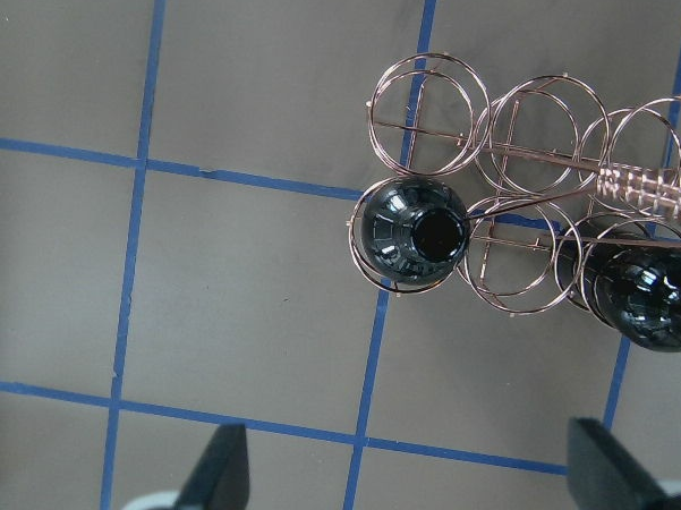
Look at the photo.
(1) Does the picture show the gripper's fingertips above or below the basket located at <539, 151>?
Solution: The gripper's fingertips appear below the basket located at <539, 151> in the picture.
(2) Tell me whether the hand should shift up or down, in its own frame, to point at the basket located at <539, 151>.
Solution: You'd move up.
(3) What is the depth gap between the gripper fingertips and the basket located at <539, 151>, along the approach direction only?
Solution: It's 337 mm.
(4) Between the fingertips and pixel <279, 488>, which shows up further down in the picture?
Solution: Pixel <279, 488> is further down in the picture.
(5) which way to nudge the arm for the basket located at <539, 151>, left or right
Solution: Looks like right.
